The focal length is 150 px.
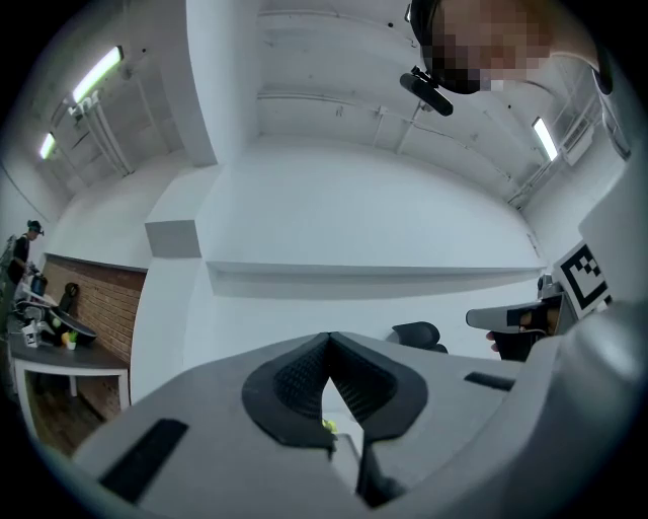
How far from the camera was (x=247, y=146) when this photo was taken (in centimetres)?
124.0

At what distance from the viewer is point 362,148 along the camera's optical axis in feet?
5.066

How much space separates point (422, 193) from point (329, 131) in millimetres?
1258

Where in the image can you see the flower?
[327, 425]

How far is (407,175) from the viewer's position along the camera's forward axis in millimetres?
1397

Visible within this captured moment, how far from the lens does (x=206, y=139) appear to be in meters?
0.671

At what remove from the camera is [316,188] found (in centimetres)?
107.5

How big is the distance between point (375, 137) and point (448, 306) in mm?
1908

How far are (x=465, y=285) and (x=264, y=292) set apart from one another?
1.599 metres

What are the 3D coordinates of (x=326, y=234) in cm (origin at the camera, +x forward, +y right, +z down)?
(88.8, 0.8, -14.2)

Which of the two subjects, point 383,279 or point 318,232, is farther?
point 383,279

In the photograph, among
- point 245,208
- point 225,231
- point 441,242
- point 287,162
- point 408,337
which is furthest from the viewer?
point 287,162

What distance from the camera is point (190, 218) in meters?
0.612

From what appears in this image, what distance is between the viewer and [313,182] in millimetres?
1099

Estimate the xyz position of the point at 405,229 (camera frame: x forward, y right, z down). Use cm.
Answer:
(100.5, 57.2, -20.8)

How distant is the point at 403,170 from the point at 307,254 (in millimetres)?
1487

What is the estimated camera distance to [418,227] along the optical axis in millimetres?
1040

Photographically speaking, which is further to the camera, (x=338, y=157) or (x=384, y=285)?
(x=338, y=157)
